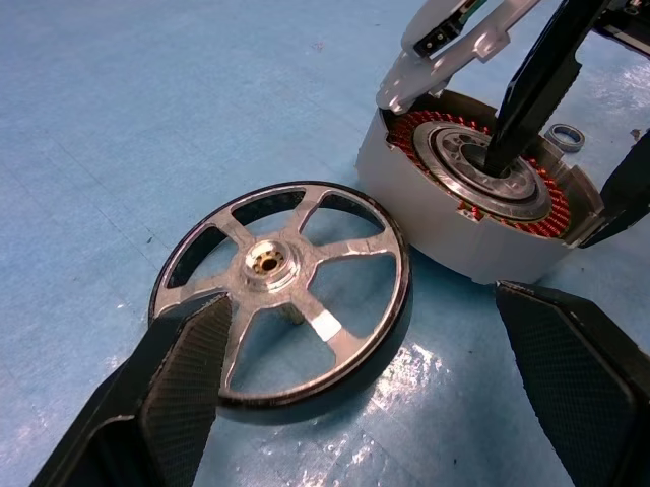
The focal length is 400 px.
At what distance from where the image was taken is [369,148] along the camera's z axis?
14.9 cm

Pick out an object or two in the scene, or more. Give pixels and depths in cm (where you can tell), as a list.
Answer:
- tiny loose ring (561, 136)
- spoked rotor (284, 295): 11.6 cm

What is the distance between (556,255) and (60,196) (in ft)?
0.63

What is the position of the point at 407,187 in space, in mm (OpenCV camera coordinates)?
(27, -20, 135)

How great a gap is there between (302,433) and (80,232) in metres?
0.12

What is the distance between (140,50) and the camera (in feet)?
0.76

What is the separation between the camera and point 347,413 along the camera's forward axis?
12.4 centimetres

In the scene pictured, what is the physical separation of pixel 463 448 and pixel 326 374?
0.05 metres

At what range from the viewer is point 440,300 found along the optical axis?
0.15 metres

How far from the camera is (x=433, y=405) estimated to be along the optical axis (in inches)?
5.02

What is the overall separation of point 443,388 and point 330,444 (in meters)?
0.04

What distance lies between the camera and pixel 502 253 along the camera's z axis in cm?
12.9

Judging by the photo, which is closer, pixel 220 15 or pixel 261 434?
pixel 261 434

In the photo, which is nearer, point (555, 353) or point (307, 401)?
point (555, 353)

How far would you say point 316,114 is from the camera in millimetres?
215

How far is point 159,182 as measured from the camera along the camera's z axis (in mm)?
178

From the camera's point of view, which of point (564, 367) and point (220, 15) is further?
point (220, 15)

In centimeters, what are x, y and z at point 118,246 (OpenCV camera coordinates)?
(-8.1, 0.0, 15.6)
